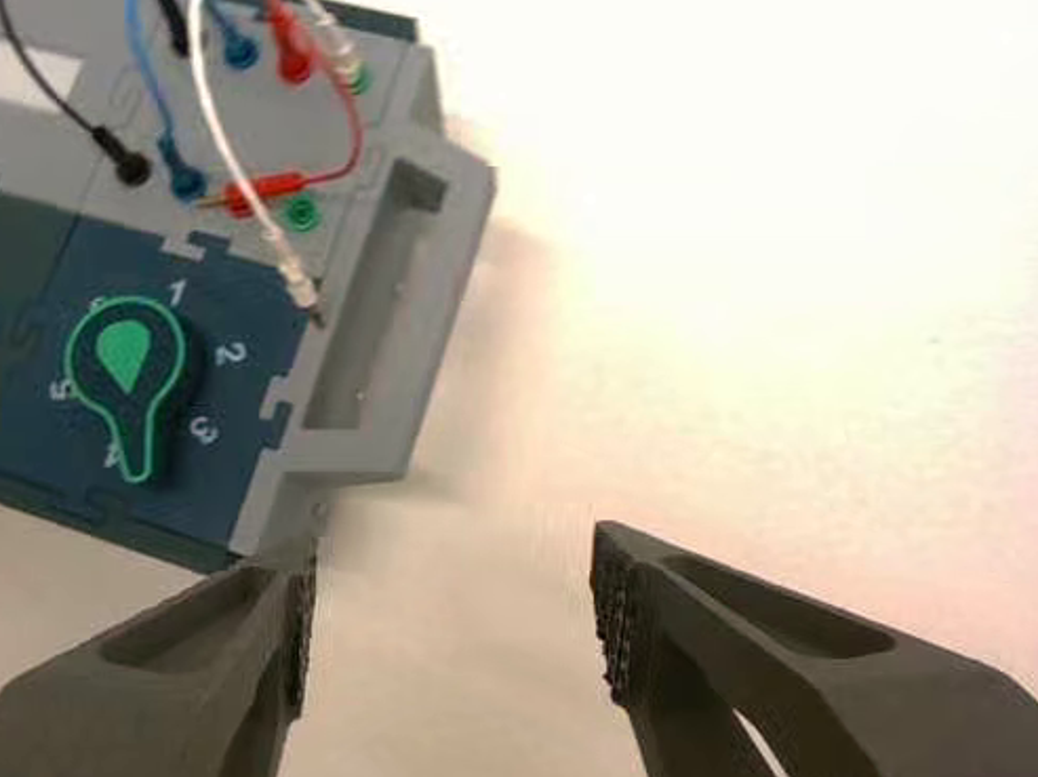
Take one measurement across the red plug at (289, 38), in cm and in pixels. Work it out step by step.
Physical span: about 3.2 cm
Endpoints: (281, 0), (300, 82)
Span in the image = sqrt((300 - 281)^2 + (82 - 0)^2) = 84 px
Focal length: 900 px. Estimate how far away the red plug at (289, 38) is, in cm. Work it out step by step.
Distance from the camera = focal length * physical span / span in the image = 900 * 3.2 / 84 = 34.3 cm
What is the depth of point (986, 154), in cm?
39.7
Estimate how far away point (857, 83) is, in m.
0.411
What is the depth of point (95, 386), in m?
0.299
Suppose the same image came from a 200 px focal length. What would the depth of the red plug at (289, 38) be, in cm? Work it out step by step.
Distance from the camera = focal length * physical span / span in the image = 200 * 3.2 / 84 = 7.6 cm
